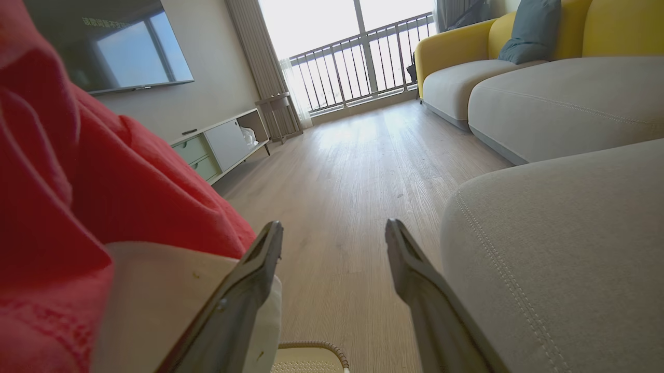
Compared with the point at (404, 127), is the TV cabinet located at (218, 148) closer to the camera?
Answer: Yep
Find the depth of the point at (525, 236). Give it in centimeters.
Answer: About 31 cm
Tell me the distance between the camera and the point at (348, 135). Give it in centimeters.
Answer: About 246 cm
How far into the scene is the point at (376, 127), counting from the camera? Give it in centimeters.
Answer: About 245 cm
